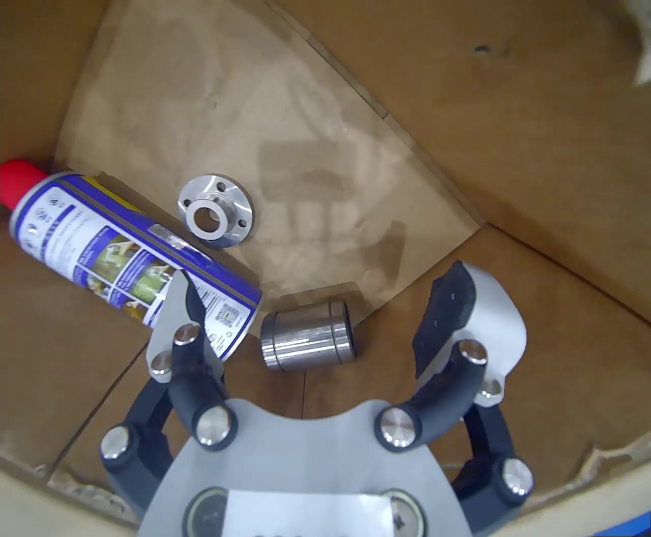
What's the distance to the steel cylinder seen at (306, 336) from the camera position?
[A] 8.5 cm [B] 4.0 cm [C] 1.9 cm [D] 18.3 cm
[D]
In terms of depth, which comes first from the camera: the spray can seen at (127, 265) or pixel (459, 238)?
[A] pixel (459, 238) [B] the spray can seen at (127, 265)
[B]
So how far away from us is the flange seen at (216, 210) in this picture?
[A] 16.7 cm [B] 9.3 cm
[A]
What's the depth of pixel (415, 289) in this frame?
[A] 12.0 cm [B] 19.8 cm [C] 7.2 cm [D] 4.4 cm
[B]
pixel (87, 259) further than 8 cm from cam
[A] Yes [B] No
[A]
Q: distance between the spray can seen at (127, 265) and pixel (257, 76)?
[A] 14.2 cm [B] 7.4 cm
[A]
